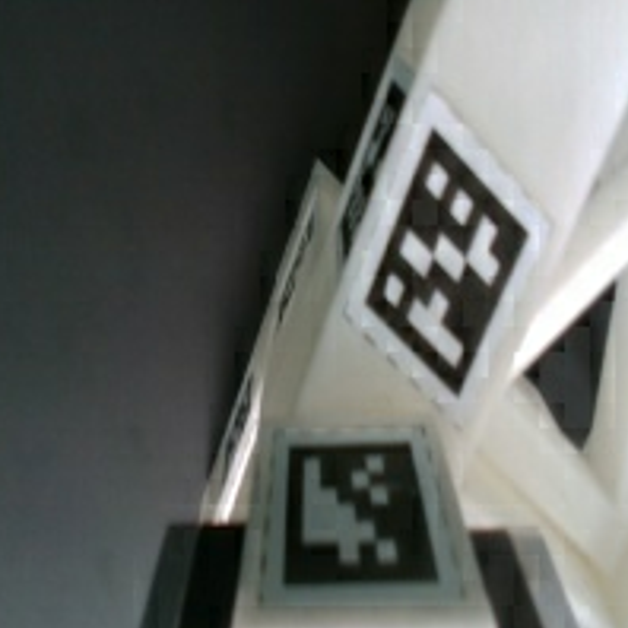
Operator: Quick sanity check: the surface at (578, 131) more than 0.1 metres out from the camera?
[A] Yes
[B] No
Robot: B
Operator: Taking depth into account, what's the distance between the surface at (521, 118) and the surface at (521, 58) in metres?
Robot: 0.005 metres
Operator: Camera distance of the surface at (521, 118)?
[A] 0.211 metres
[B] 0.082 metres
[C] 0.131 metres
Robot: B
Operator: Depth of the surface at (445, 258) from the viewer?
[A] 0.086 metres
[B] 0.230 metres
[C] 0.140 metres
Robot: A
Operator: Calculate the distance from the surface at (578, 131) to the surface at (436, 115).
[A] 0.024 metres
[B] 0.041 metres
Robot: A
